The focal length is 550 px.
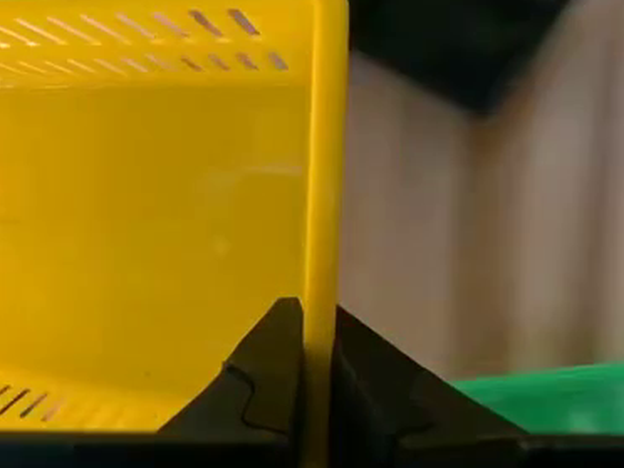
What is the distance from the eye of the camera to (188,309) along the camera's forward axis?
17.6cm

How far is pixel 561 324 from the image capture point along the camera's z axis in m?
0.325

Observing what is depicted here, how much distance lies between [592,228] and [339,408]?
0.294 m

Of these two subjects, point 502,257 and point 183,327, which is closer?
point 183,327

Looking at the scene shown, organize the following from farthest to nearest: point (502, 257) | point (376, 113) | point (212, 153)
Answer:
point (376, 113)
point (502, 257)
point (212, 153)

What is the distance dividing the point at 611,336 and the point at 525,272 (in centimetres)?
5.5

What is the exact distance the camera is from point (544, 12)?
34.2 cm

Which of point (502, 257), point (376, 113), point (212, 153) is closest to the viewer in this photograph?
point (212, 153)

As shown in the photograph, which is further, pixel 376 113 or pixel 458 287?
pixel 376 113

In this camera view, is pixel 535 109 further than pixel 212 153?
Yes

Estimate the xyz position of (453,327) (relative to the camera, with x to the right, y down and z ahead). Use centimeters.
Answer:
(8.6, 5.8, 34.4)

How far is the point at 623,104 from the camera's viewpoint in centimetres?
33.2

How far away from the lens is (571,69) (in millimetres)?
345

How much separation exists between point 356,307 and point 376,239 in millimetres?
48

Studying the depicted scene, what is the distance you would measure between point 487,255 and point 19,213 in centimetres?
26.5

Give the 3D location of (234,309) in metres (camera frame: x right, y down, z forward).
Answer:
(-0.025, 0.024, 0.173)

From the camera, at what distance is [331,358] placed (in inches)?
3.32

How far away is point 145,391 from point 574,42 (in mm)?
323

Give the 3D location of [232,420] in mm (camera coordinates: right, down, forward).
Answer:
(-9, 21, 60)

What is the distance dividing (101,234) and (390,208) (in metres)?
0.225

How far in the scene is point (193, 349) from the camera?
0.177m

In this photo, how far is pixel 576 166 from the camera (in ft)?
1.101

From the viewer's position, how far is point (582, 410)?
291 millimetres
